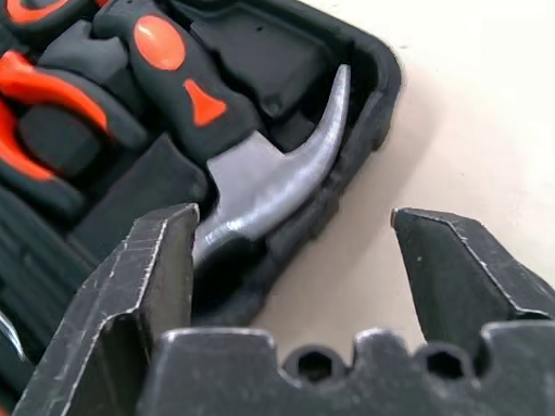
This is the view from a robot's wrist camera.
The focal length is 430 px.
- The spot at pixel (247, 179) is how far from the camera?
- 0.151 meters.
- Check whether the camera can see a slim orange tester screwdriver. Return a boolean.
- False
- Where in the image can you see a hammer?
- (273, 181)
